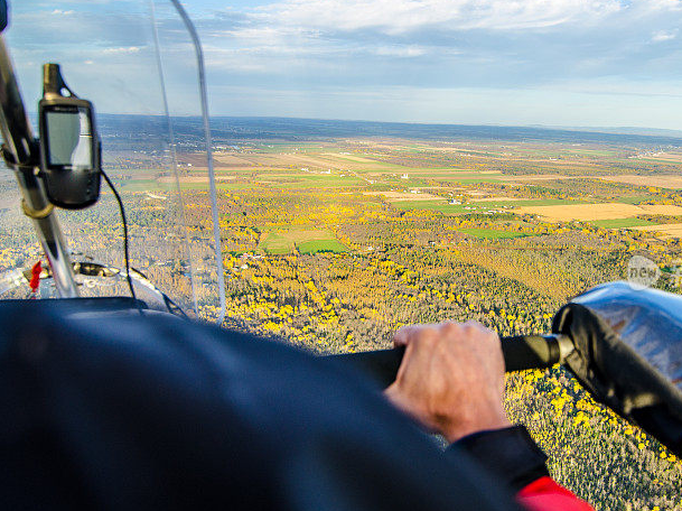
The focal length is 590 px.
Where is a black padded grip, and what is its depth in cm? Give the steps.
Position in the image: (512, 356)
Endpoints: (328, 359), (559, 350)
Apparent span = sqrt((559 - 328)**2 + (359 - 350)**2) = 231 px
True span ~ 19.5 cm
Depth = focal length * true span / apparent span = 590 * 19.5 / 231 = 49.8 cm
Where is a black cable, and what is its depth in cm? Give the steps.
Position in the image: (124, 234)
Endpoints: (106, 174), (139, 312)
Apparent span = sqrt((139 - 106)**2 + (312 - 174)**2) = 142 px
True span ~ 17.8 cm
Depth = focal length * true span / apparent span = 590 * 17.8 / 142 = 74.0 cm
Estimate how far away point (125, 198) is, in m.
0.750
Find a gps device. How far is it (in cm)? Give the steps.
Position in the image: (67, 145)
Endpoints: (55, 64), (77, 207)
Apparent span = sqrt((77 - 55)**2 + (207 - 64)**2) = 145 px
True span ~ 15.8 cm
Depth = focal length * true span / apparent span = 590 * 15.8 / 145 = 64.3 cm
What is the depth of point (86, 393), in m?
0.239
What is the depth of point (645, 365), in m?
0.435
